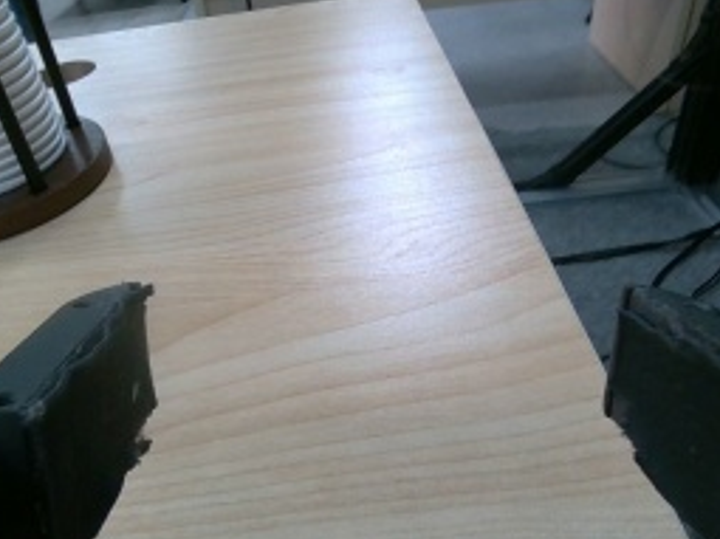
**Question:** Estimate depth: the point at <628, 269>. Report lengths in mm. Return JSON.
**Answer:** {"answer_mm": 1182}

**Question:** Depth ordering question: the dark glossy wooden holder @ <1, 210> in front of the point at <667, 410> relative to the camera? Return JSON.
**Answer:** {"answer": false}

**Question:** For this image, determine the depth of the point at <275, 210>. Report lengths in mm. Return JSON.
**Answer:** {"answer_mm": 247}

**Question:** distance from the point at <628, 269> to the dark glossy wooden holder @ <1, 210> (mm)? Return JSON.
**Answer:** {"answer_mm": 1142}

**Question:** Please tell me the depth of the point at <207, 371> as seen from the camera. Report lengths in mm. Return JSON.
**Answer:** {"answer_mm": 181}

